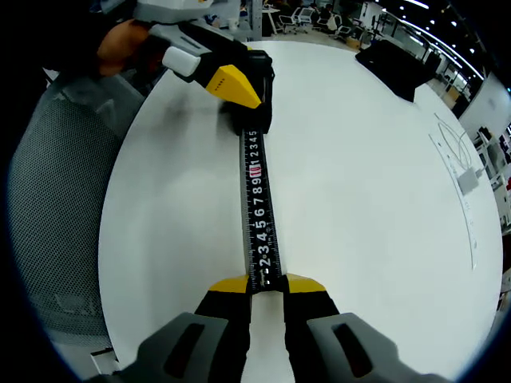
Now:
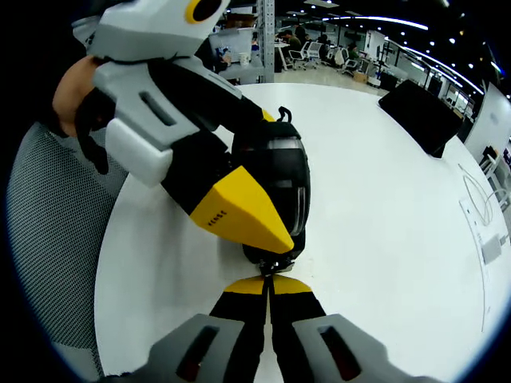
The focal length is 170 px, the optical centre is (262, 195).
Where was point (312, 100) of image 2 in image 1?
[292, 52]
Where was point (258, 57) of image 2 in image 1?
[246, 22]
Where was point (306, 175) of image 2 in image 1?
[269, 66]
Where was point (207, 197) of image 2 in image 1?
[216, 73]
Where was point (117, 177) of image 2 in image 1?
[128, 116]
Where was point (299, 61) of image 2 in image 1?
[290, 25]
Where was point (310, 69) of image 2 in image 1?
[301, 33]
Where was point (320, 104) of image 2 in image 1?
[299, 54]
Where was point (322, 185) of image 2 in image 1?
[293, 98]
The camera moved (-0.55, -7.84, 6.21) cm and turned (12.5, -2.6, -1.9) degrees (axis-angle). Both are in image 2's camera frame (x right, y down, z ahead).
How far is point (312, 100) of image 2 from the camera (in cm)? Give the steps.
Match in image 1: (292, 52)
Lens distortion: too large to triangulate
Estimated depth ~ 31.9 cm
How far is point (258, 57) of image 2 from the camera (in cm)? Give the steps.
Match in image 1: (246, 22)
Lens distortion: too large to triangulate
Estimated depth ~ 92.8 cm
